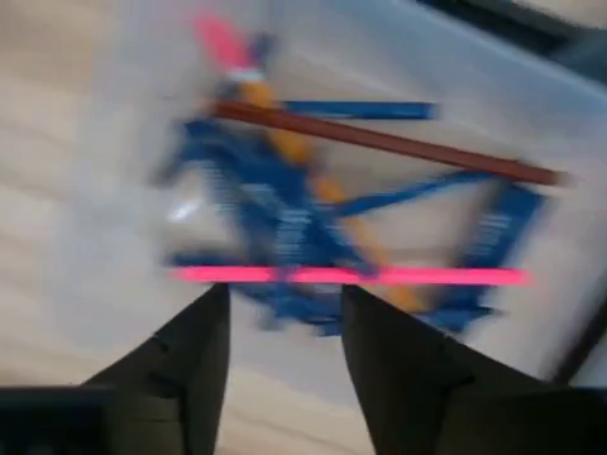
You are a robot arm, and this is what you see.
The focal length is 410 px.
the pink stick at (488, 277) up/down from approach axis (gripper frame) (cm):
down by 3.4
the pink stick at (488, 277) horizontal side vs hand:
right
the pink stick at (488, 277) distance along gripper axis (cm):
7.8
